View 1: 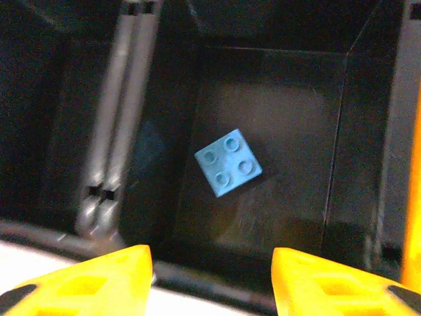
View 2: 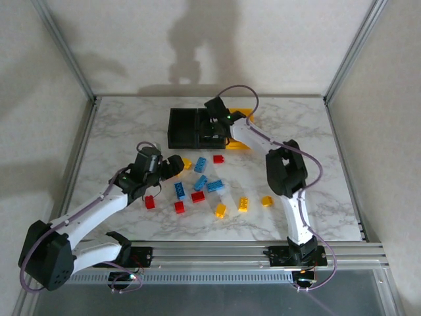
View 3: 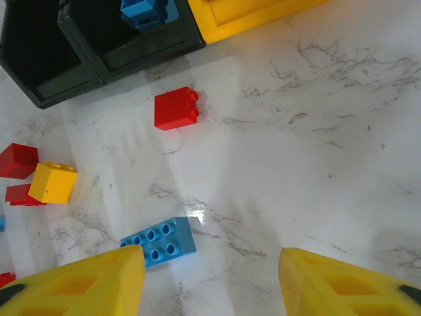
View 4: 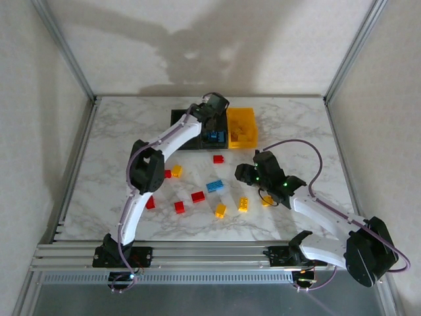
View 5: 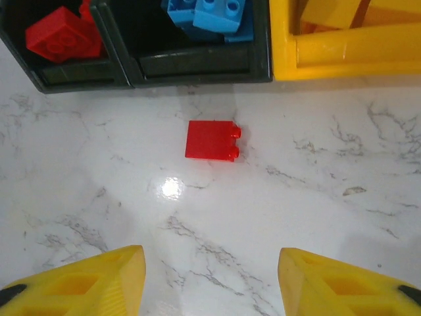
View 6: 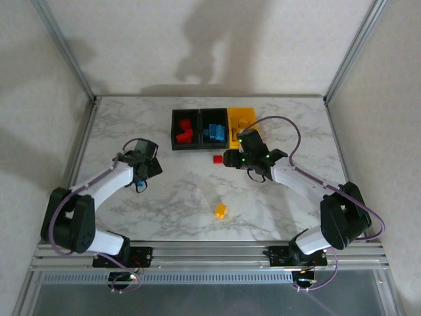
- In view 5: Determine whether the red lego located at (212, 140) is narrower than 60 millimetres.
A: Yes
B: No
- A: Yes
